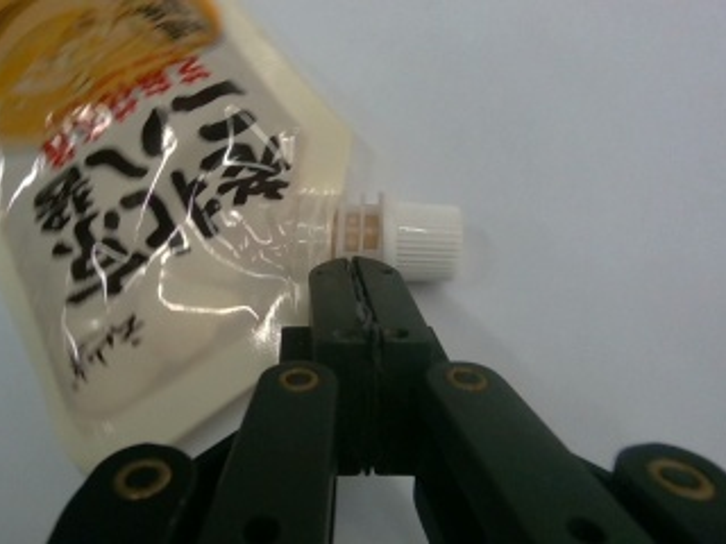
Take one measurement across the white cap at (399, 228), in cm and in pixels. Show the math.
Real size ≈ 1.3 cm
Edge pixels: (393, 266), (404, 203)
Apparent size = √((404 - 393)² + (266 - 203)²) = 64 px
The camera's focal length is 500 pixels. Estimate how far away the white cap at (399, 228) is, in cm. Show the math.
Distance from the camera = focal length · real size / apparent size = 500 · 1.3 / 64 = 10.2 cm
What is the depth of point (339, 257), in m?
0.098
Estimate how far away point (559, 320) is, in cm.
11.5
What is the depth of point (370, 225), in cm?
9.8
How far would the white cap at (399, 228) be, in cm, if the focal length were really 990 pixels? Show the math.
Distance from the camera = focal length · real size / apparent size = 990 · 1.3 / 64 = 20.1 cm
